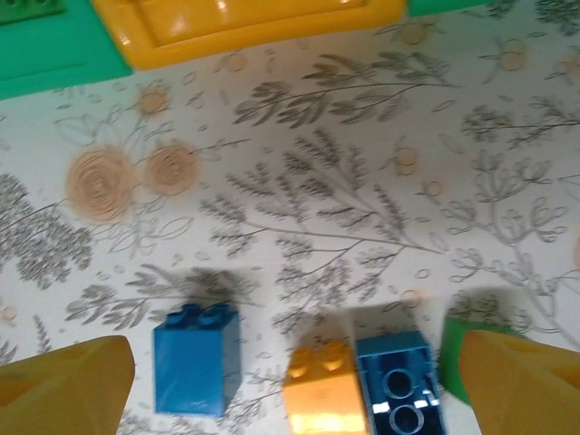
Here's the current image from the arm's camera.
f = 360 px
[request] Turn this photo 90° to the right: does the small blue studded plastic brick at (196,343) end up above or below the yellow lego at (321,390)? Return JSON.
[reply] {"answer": "above"}
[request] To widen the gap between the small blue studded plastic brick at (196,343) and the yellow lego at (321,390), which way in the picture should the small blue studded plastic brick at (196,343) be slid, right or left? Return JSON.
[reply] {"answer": "left"}
